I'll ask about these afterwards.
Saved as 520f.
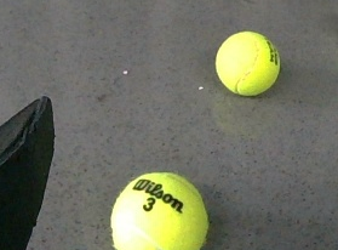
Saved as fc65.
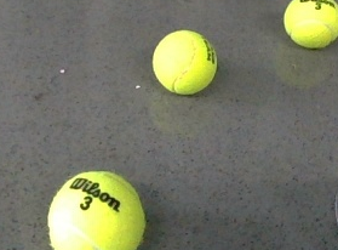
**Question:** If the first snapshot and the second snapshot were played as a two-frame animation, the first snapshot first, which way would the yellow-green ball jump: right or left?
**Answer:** Left.

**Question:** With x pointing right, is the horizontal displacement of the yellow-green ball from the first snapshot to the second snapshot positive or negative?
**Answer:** Negative.

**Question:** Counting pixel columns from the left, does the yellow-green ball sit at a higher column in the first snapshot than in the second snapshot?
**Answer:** Yes.

